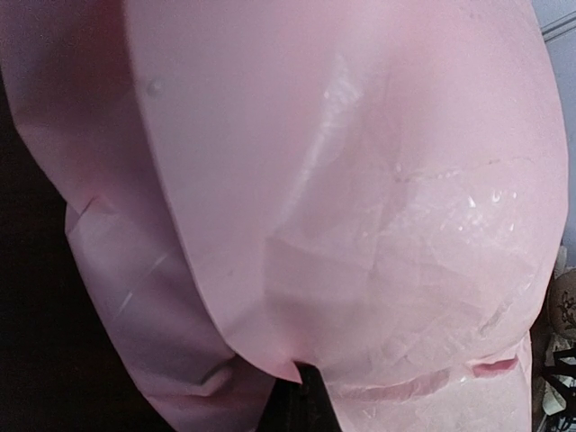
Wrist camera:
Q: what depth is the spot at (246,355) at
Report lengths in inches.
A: Estimated at 3.3 inches.
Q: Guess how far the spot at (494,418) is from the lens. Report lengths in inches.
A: I'd say 4.9 inches.
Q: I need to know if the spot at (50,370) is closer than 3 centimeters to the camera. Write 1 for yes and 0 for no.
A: 0
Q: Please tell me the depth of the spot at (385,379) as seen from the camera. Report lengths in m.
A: I'd estimate 0.102 meters.
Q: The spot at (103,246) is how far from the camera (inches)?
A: 2.8 inches, roughly.
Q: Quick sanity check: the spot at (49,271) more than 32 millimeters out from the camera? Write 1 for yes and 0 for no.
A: 1
